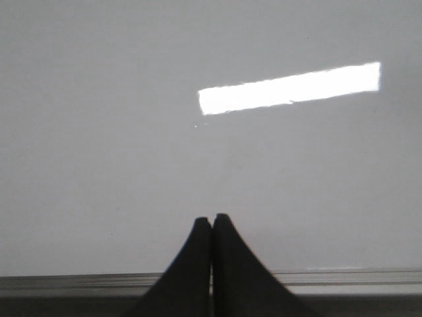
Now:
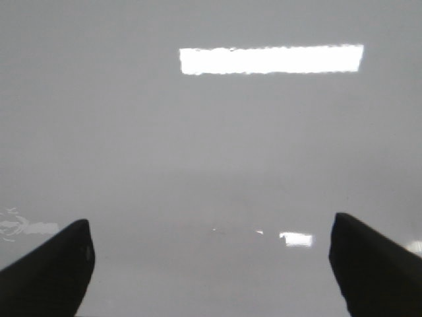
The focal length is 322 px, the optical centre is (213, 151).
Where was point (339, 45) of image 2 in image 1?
out of view
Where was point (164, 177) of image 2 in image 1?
[174, 119]
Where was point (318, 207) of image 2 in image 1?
[343, 124]
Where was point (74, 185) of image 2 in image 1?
[84, 140]
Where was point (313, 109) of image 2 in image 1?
[322, 30]
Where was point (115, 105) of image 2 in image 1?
[121, 60]
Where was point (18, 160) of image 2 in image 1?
[31, 125]
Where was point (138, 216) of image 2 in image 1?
[150, 162]
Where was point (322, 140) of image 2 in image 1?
[337, 57]
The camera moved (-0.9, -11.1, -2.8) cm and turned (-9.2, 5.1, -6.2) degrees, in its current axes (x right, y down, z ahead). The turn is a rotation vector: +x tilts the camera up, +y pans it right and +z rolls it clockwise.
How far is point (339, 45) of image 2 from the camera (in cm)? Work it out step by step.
Match in image 1: out of view, so can't triangulate
Depth by eye ≈ 32.9 cm
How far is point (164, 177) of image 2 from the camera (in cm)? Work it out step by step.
Match in image 1: (174, 119)
Lens distortion: small
With the camera's turn undone = (174, 119) rotated by (9.2, -5.1, 6.2) degrees = (150, 59)
Disparity in y = 59 − 177 = -118 px
Pixels from centre = 59 − 151 = -92 px
Depth = (focal length × move down − pixels from centre × move ahead) ÷ disparity = (322 × (-11.1) − (-92) × (-2.8)) ÷ (-118) = (-3574.2 − 257.6) ÷ (-118) = -3831.8 ÷ (-118) = 32.5 cm
